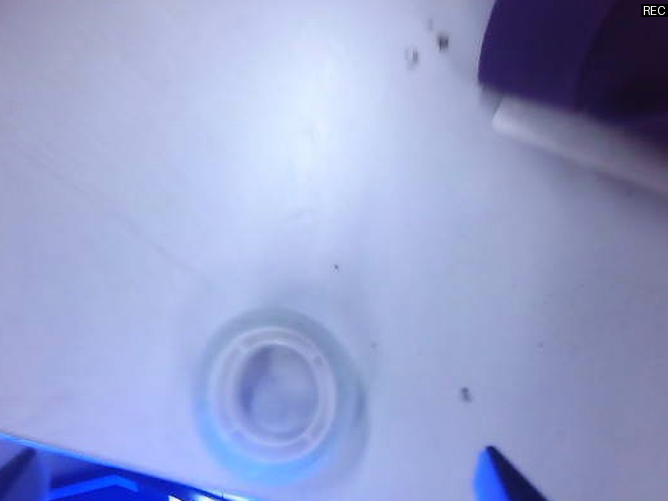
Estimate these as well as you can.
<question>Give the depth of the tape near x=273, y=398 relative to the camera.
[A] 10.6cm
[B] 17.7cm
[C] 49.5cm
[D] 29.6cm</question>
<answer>B</answer>
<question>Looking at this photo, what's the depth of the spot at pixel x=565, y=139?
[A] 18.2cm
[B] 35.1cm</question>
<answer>A</answer>
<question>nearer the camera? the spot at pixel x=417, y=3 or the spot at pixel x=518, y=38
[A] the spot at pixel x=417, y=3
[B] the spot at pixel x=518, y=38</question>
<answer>B</answer>
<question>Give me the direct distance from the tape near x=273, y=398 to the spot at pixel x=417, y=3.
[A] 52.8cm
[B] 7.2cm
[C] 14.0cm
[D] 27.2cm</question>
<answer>C</answer>
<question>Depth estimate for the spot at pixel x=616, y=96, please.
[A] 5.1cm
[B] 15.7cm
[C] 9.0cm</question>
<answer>B</answer>
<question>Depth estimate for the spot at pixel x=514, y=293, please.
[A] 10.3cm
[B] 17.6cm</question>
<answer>B</answer>
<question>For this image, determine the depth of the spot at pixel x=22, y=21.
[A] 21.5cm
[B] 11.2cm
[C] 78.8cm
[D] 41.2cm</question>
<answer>A</answer>
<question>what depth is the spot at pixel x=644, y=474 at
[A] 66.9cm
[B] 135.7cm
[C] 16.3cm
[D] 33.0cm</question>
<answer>C</answer>
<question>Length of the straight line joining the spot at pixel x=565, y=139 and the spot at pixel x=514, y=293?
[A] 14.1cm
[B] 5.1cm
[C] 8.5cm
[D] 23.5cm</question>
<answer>B</answer>
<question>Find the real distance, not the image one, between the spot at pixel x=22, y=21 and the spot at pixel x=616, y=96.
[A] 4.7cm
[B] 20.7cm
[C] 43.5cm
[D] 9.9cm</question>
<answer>B</answer>
